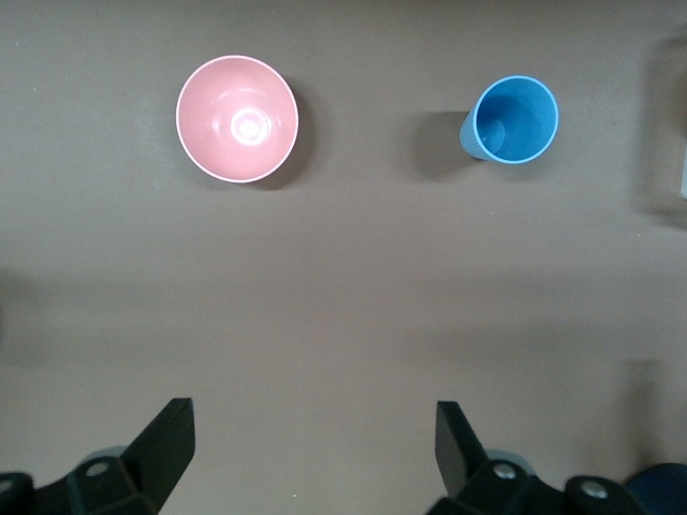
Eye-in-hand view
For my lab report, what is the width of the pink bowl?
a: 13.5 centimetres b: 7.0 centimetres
a
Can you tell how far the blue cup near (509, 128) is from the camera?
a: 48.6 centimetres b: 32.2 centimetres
a
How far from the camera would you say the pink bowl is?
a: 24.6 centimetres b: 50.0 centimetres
b
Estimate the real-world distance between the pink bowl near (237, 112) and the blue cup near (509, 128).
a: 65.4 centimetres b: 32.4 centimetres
b
